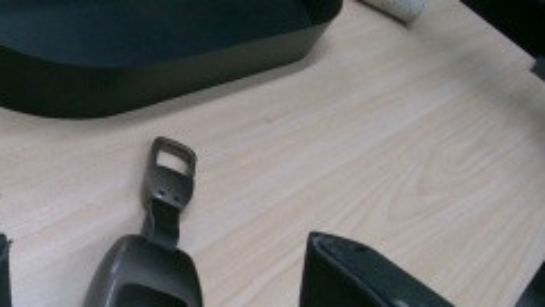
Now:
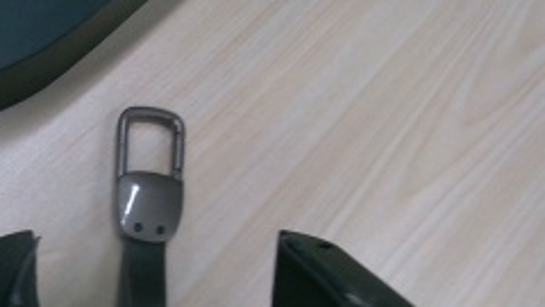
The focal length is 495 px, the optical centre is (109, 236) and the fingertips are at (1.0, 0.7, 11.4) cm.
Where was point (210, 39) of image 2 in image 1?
[213, 126]
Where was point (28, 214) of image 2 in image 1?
[82, 176]
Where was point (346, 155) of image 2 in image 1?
[307, 211]
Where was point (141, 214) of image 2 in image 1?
[165, 187]
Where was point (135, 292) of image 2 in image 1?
[157, 226]
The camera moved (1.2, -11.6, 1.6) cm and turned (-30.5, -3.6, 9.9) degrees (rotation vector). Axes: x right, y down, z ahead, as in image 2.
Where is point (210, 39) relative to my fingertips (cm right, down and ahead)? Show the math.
Match in image 1: (213, 126)
Lens distortion: small
Corrected for the turn = (213, 126) rotated by (30.5, 3.6, -9.9) degrees = (232, -260)
Disparity in y = -260 - 39 = -299 px
Pixels from centre = -260 - 236 = -496 px
Depth = (focal length * move down - pixels from centre * move ahead) / disparity = (495 * (-11.6) - (-496) * 1.6) / (-299) = (-5742 - (-793.6)) / (-299) = -4948.4 / (-299) = 16.5 cm
Right of the camera = (x - centre x) * depth / focal length = (210 - 109) * 16.5 / 495 = 3.4 cm
Down from the camera = (y - centre y) * depth / focal length = (39 - 236) * 16.5 / 495 = -6.6 cm
From the fingertips = (right, down, depth) - fingertips = (3.4, -6.6, 16.5) - (1.0, 0.7, 11.4) = (2.4, -7.3, 5.1) cm
If I closed now, would that point be between the fingertips? no
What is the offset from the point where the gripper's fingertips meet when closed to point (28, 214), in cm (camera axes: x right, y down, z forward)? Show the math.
Match in image 1: (82, 176)
Lens distortion: small
Corrected for the turn = (82, 176) rotated by (30.5, 3.6, -9.9) degrees = (72, -136)
Disparity in y = -136 - 214 = -350 px
Pixels from centre = -136 - 236 = -372 px
Depth = (focal length * move down - pixels from centre * move ahead) / disparity = (495 * (-11.6) - (-372) * 1.6) / (-350) = (-5742 - (-595.2)) / (-350) = -5146.8 / (-350) = 14.7 cm
Right of the camera = (x - centre x) * depth / focal length = (28 - 109) * 14.7 / 495 = -2.4 cm
Down from the camera = (y - centre y) * depth / focal length = (214 - 236) * 14.7 / 495 = -0.7 cm
From the fingertips = (right, down, depth) - fingertips = (-2.4, -0.7, 14.7) - (1.0, 0.7, 11.4) = (-3.4, -1.4, 3.3) cm
If I closed now, would that point be between the fingertips? no
